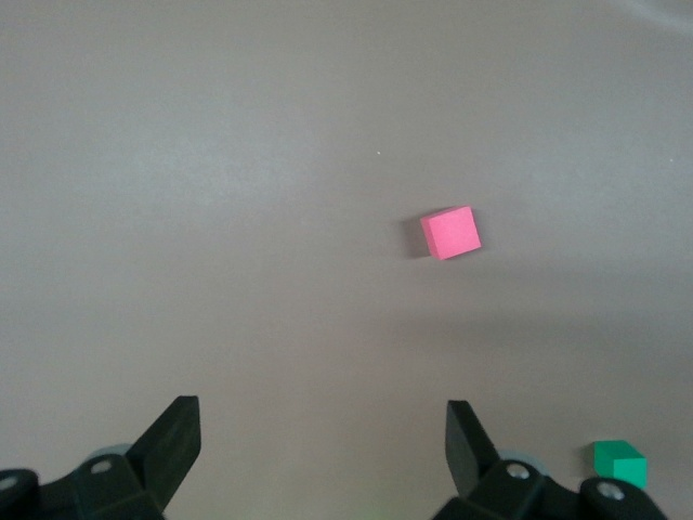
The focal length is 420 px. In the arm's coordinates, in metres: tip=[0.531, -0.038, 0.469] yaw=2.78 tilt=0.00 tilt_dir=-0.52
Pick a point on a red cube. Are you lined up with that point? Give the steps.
Red cube: at (449, 232)
Spot straight below the gripper: (344, 278)
Gap right in the image: about 0.144 m
Gap up in the image: about 0.067 m
Image right, in the arm's axes = (cos(yaw), sin(yaw)) = (cos(2.78), sin(2.78)) = (-0.935, 0.354)
Image up, in the arm's axes = (-sin(yaw), cos(yaw)) = (-0.354, -0.935)
Move = gap right * image right + gap up * image up = 0.144 * (-0.935, 0.354) + 0.067 * (-0.354, -0.935) = (-0.158, -0.012) m
New position = tip + move = (0.531, -0.038) + (-0.158, -0.012) = (0.373, -0.050) m
Distance to move = sqrt((-0.158)^2 + (-0.012)^2) = 0.158 m
Lined up (within 0.02 m)? 0.158 >= 0.02, so no
